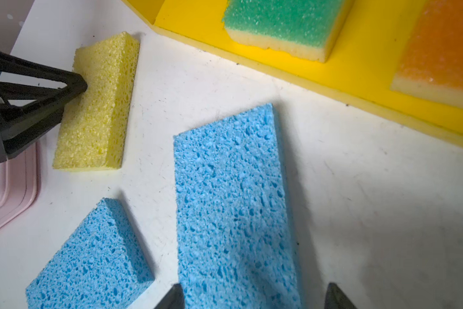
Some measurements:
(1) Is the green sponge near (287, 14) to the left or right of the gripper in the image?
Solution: Right
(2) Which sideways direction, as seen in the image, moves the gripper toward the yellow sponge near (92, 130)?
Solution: Left
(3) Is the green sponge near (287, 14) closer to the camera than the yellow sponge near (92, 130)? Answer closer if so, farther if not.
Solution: Closer
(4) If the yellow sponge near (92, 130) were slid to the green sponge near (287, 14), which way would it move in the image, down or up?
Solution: Up
